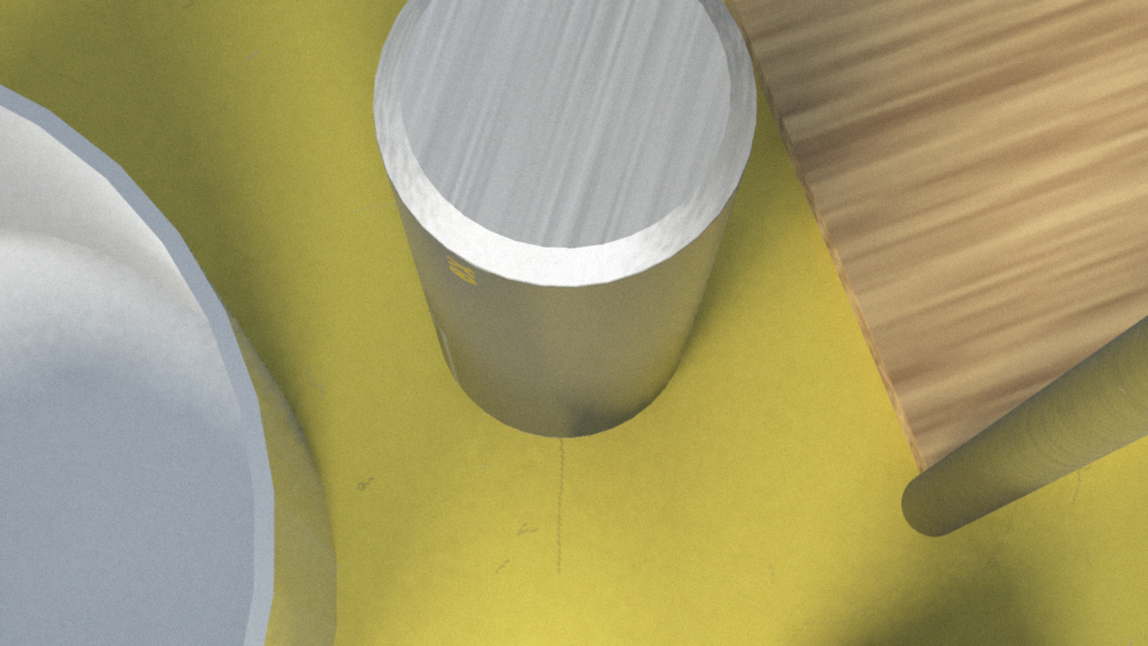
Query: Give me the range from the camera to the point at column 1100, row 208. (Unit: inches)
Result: about 14.3 inches
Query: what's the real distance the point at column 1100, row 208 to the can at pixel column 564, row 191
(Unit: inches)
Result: about 6.9 inches
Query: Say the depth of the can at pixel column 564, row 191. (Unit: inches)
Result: about 9.1 inches
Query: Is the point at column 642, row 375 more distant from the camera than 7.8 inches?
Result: yes
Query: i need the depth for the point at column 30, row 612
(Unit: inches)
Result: about 13.6 inches
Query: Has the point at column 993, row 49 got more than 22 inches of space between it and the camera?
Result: no
